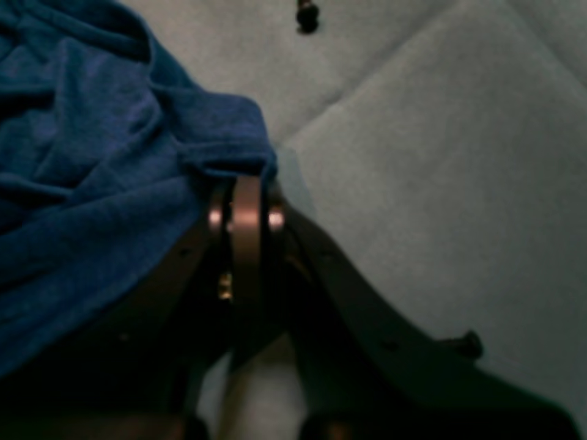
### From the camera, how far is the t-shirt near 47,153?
12.7 cm

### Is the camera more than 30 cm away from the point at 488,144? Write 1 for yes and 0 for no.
0

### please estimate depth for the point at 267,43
13.7 cm

